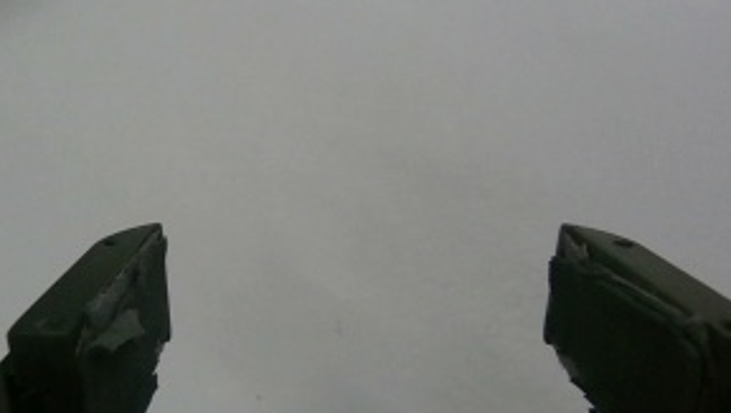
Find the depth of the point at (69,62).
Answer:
27.7 cm
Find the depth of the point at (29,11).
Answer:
30.9 cm
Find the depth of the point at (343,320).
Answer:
18.2 cm
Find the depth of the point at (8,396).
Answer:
6.0 cm
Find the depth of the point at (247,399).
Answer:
16.8 cm
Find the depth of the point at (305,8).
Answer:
28.6 cm
